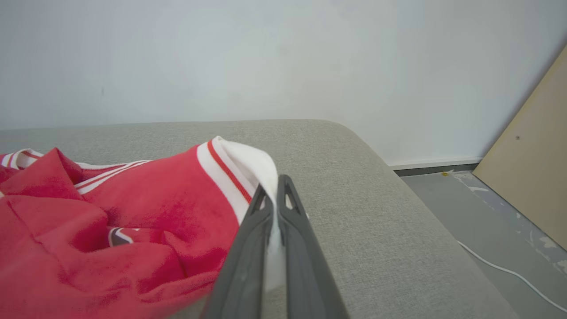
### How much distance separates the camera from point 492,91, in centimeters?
68.9 cm.

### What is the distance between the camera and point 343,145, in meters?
0.364 m, roughly.

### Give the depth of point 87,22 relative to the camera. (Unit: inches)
Somewhere near 15.3 in.

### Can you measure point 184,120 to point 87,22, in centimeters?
I get 24.9 cm.

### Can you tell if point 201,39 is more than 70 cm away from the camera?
no

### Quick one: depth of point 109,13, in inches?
Close to 15.3 in.

